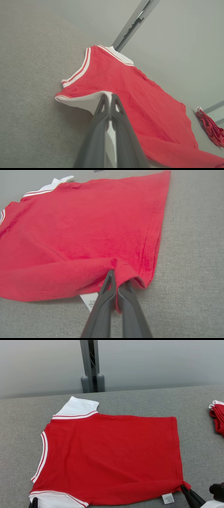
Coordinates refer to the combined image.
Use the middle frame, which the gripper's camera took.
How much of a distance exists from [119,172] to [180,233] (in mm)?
260

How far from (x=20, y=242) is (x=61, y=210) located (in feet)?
0.34

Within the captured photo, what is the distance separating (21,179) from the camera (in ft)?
2.54

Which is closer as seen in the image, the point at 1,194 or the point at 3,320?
the point at 3,320

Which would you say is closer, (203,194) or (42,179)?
(203,194)

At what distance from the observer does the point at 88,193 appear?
298mm

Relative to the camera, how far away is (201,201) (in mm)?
198

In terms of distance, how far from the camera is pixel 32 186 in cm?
79.5

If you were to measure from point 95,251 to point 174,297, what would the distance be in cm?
11.9

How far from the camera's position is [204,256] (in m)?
0.15

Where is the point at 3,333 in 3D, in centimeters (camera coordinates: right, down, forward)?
(-15.5, 11.2, 17.6)

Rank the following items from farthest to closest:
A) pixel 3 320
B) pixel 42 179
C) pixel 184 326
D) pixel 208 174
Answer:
pixel 42 179
pixel 208 174
pixel 3 320
pixel 184 326

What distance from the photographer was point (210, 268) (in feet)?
0.47

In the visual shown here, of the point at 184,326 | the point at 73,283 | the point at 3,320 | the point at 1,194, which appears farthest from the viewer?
the point at 1,194

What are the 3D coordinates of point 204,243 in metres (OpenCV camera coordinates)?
(0.114, -0.013, 0.158)

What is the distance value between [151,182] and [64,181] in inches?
9.69

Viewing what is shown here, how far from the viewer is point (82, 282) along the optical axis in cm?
14.6

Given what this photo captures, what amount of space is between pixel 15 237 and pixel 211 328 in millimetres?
356

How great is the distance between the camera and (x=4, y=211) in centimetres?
36.4

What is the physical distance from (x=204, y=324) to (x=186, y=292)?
0.03m

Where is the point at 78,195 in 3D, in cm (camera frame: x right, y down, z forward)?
(-7.8, -13.5, 30.8)

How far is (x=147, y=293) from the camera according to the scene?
14.7cm

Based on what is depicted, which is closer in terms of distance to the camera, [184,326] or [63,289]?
[184,326]
